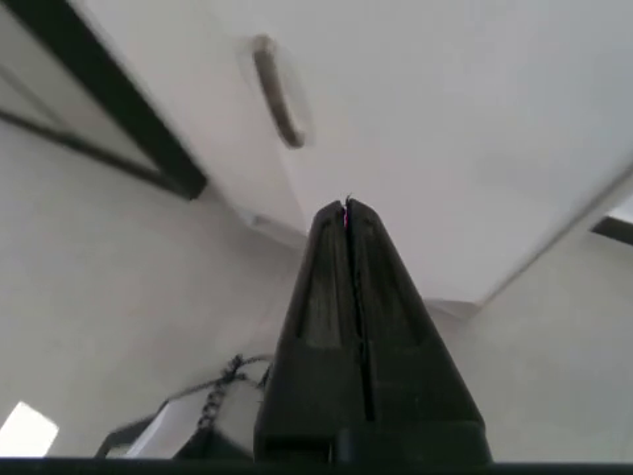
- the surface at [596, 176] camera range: 361 millimeters.
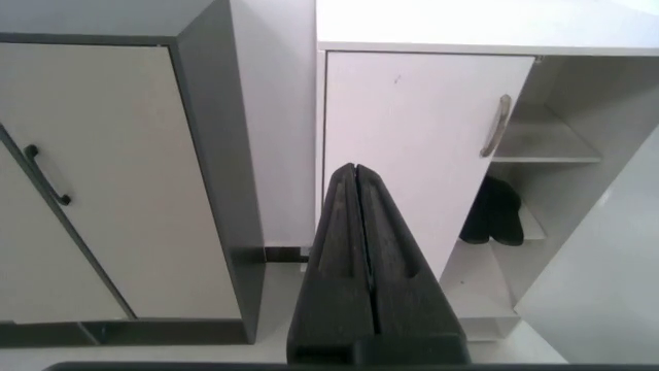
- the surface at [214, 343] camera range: 1045 millimeters.
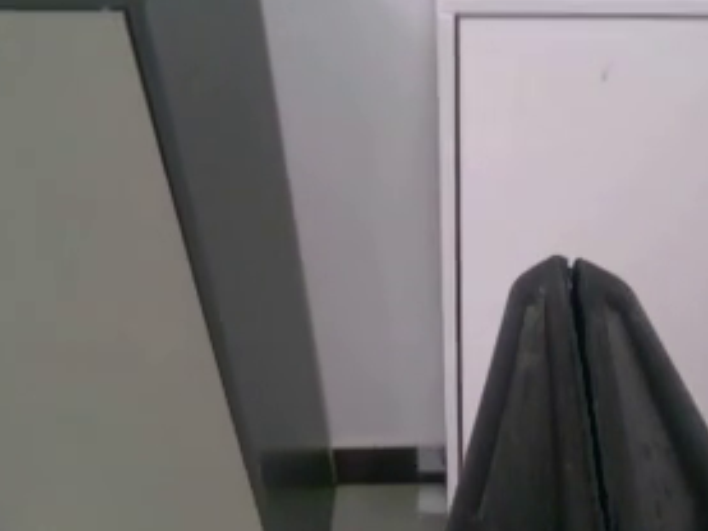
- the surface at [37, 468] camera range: 858 millimeters.
